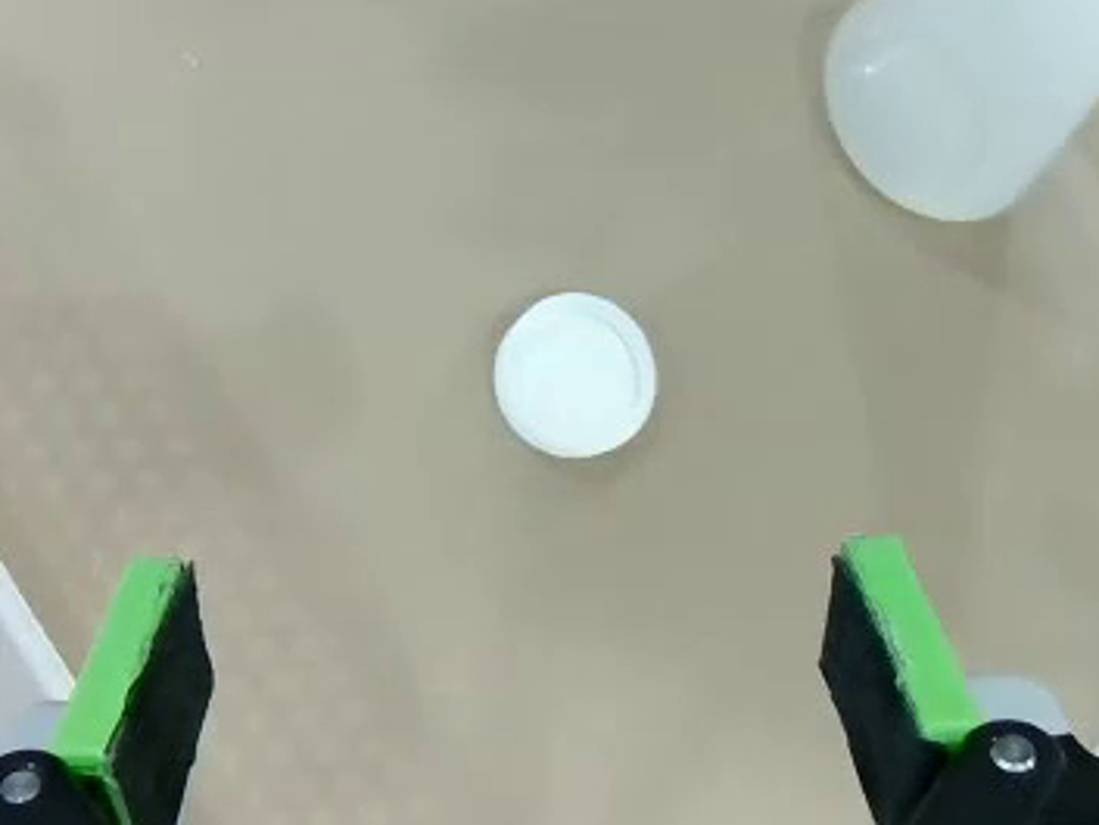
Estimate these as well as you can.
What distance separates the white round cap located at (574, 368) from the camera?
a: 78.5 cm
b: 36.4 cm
b
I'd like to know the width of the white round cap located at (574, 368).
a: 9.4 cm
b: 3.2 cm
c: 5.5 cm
c
